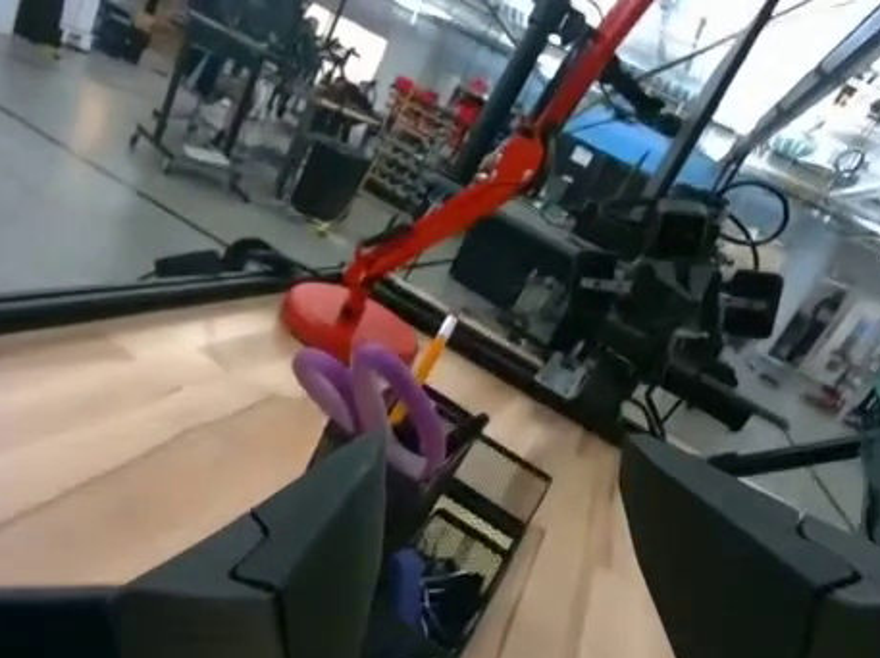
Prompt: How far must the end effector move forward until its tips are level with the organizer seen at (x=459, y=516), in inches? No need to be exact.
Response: About 11 in.

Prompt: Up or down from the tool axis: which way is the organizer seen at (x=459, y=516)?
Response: Down.

